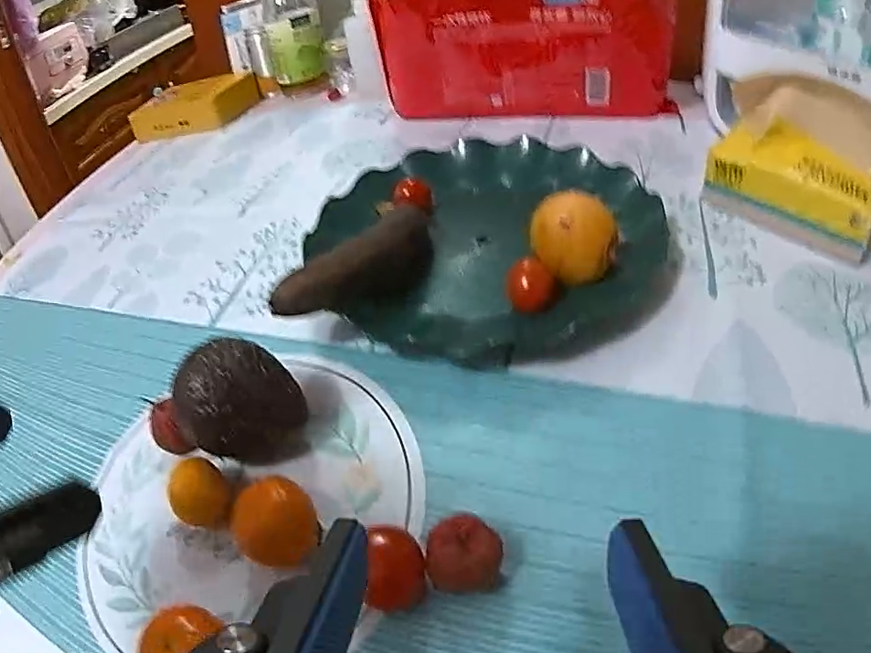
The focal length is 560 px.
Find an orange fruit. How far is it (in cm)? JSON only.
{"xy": [573, 226], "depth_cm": 30.5}
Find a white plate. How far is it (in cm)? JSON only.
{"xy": [386, 438], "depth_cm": 27.8}
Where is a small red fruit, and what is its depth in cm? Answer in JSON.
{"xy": [166, 425], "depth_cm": 26.5}
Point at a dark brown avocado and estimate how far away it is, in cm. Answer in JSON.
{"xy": [241, 399], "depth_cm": 24.4}
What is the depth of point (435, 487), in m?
0.257
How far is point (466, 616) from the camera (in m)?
0.216
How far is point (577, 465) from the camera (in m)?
0.259
